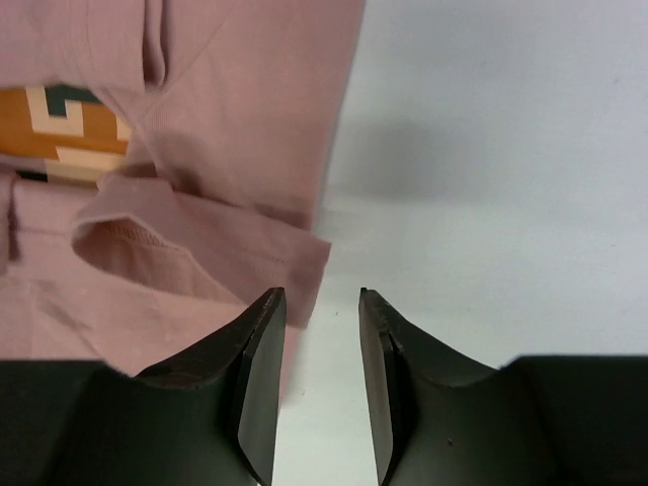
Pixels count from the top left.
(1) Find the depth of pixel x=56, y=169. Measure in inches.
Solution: 7.1 in
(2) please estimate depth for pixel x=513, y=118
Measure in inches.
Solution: 7.0 in
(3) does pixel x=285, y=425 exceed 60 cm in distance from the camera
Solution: No
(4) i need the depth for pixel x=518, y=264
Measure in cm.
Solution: 21.5 cm
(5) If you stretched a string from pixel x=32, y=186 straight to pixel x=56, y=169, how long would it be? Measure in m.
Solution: 0.014 m
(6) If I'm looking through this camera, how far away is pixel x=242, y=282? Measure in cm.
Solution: 19.0 cm
